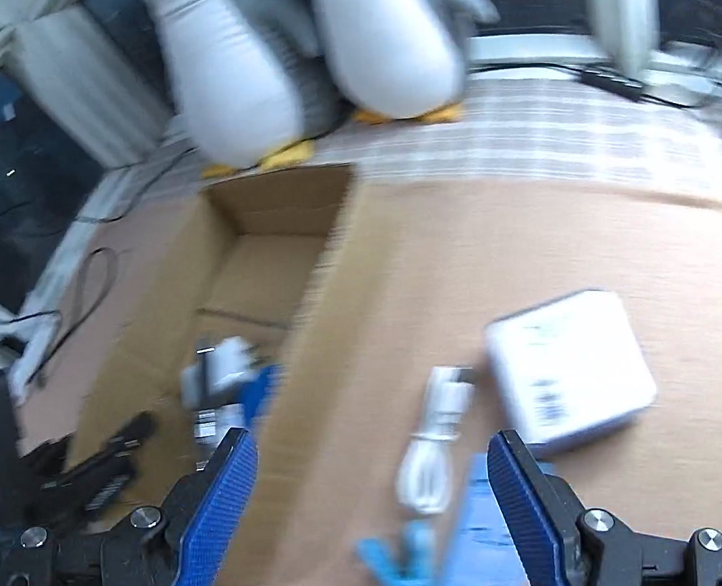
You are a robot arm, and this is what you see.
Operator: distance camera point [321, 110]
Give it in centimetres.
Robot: ~39.1 cm
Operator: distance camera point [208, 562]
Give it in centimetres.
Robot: ~6.9 cm
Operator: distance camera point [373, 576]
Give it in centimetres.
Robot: ~17.9 cm
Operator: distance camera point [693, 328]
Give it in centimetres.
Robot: ~17.5 cm
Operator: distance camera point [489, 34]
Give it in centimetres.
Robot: ~37.3 cm
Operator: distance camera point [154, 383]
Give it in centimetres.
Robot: ~30.4 cm
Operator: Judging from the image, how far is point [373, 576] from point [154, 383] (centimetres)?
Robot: ~22.6 cm
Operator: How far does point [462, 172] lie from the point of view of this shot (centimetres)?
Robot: ~30.7 cm
